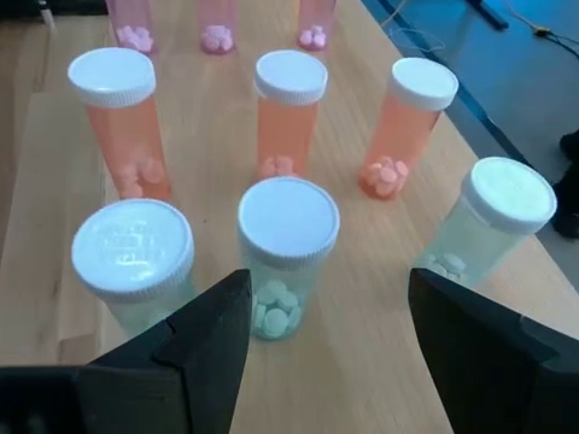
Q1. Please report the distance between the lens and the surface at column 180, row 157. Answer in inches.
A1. 7.6 inches

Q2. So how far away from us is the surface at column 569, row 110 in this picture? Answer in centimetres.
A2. 206.0 centimetres

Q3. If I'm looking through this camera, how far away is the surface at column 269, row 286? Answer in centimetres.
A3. 10.8 centimetres

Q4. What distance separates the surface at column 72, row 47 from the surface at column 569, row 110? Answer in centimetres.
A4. 240.8 centimetres

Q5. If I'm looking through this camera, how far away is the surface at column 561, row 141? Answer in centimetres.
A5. 188.1 centimetres

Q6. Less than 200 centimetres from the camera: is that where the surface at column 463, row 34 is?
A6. No

